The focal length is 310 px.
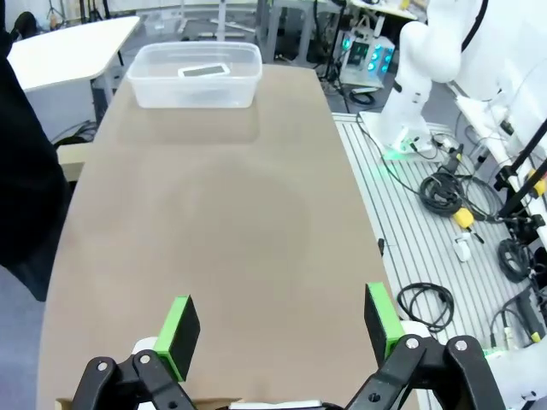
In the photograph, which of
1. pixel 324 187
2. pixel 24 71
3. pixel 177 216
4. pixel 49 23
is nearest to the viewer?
pixel 177 216

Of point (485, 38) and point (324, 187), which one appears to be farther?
point (485, 38)

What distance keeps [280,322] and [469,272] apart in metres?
0.572

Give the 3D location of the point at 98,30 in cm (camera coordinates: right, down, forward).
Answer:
(-76.3, -77.6, 102.5)

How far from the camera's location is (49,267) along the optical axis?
602 mm

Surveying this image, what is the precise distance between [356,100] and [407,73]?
1942 millimetres

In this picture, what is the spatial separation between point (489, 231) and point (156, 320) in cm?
93.0

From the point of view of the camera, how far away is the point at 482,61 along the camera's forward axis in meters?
2.363

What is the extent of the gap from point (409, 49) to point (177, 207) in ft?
2.371

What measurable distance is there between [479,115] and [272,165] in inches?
38.37

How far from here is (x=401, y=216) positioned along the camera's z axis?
0.787 m

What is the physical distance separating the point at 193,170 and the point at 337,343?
0.423m

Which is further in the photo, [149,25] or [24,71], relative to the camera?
[149,25]

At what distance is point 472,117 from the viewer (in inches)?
40.28

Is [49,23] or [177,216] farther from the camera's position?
[49,23]

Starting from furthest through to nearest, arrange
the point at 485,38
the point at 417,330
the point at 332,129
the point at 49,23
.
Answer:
the point at 49,23
the point at 485,38
the point at 332,129
the point at 417,330

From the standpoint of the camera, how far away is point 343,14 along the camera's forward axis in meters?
2.123

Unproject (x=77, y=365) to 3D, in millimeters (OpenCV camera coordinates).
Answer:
(-298, 233, 357)

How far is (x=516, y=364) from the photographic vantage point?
40.2 cm

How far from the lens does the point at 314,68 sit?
8.229ft

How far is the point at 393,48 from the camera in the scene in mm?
2436

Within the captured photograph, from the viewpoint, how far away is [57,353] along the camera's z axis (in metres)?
0.360

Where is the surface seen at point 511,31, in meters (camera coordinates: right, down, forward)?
(2.097, -1.593, 1.836)
